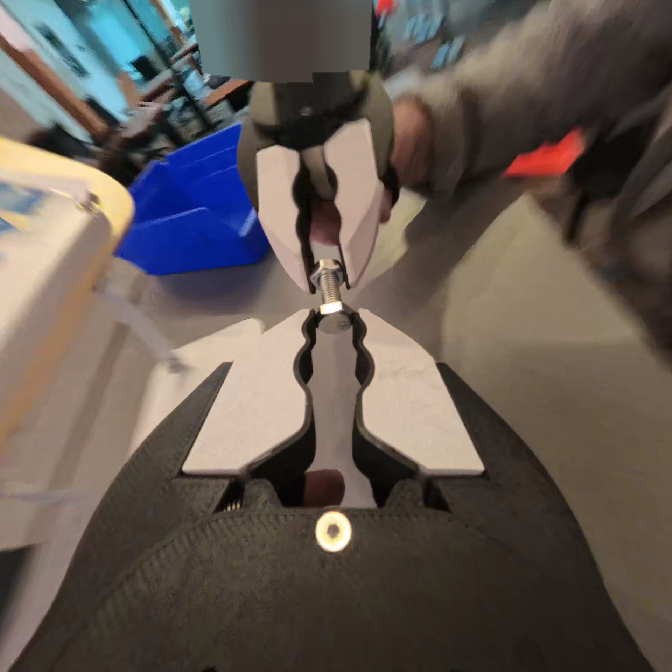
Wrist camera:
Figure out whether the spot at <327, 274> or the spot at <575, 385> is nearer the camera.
The spot at <327, 274>
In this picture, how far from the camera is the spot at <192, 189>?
0.557 metres
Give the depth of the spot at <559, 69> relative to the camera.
0.257 metres
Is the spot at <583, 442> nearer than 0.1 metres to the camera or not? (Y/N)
N
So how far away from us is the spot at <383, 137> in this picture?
0.149 metres
